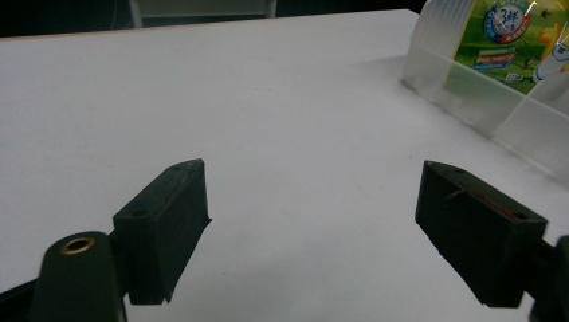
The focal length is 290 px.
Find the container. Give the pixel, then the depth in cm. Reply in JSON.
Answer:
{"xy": [471, 94], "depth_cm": 29.3}

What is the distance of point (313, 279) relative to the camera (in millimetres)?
167

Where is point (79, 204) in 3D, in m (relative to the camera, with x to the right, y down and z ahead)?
(-0.129, 0.027, 0.182)

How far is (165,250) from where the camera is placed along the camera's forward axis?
0.234 feet

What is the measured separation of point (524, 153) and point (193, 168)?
31.1 centimetres

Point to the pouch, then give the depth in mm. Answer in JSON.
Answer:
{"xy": [517, 40], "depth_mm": 282}

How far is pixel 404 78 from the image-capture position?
0.355m

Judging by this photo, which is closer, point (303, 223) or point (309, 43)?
point (303, 223)

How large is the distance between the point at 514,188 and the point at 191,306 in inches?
10.59

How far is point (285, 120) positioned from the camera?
0.901 feet

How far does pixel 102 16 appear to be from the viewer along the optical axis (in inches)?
56.95

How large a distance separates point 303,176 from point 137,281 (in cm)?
16.5

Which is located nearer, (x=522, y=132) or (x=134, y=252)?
(x=134, y=252)

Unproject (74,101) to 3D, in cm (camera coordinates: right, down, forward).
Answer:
(-18.5, -5.3, 25.4)

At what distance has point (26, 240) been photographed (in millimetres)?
161

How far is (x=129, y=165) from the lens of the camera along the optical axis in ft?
0.690

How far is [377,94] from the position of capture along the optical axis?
332 millimetres

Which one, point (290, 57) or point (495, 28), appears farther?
point (290, 57)

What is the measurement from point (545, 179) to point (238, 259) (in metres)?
0.282
